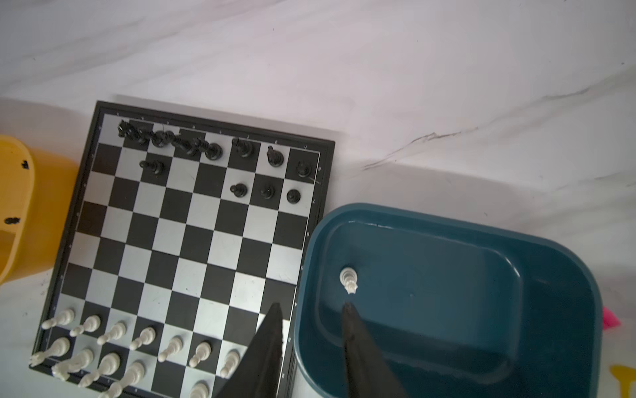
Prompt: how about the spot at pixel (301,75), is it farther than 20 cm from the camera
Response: Yes

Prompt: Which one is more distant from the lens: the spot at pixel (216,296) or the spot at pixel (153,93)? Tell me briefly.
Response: That would be the spot at pixel (153,93).

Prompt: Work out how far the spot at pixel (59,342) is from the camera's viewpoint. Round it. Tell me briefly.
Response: Its depth is about 26 cm.

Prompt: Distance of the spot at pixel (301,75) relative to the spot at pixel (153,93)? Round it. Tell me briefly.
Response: approx 21 cm

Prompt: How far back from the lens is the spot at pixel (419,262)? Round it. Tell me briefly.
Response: It's roughly 25 cm from the lens.

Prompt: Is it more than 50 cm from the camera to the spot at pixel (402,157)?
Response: No

